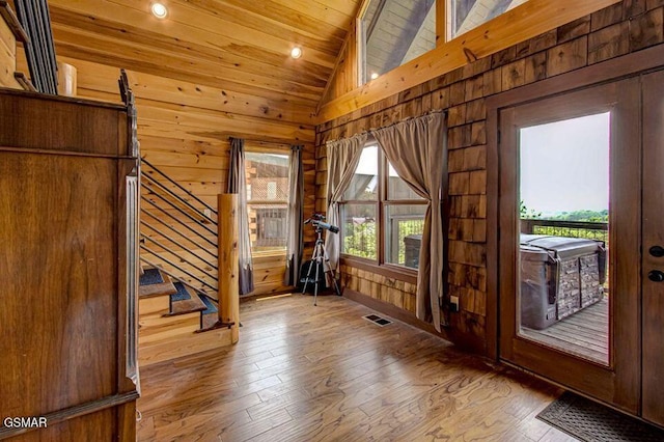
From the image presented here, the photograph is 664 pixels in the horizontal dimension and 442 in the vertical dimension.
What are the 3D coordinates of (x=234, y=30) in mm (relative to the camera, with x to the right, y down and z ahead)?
(-1118, -2195, 3592)

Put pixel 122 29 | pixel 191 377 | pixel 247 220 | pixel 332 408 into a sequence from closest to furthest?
1. pixel 332 408
2. pixel 191 377
3. pixel 122 29
4. pixel 247 220

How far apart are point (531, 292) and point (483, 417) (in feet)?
3.49

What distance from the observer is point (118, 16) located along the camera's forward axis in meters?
3.11

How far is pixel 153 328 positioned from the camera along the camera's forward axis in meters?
2.62

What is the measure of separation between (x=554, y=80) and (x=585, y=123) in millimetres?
372

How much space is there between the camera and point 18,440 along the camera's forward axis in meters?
0.92

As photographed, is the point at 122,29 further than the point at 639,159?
Yes

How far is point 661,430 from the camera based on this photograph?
1.77 m

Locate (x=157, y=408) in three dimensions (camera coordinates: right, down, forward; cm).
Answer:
(-114, 122, 203)

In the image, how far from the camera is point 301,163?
4711mm

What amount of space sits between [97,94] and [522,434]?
4.76m

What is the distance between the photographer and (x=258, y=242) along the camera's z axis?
462 cm

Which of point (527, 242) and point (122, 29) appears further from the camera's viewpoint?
point (122, 29)

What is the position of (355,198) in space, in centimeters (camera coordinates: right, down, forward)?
(32, -31, 430)

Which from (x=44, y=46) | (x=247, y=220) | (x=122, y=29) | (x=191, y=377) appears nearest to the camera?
(x=44, y=46)

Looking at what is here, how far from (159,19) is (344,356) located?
3838 mm

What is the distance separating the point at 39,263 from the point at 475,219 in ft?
9.05

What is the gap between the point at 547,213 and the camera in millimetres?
2328

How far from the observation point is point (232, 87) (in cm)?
412

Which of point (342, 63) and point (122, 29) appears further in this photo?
point (342, 63)

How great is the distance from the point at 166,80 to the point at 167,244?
199 cm

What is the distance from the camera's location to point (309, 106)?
15.7 feet
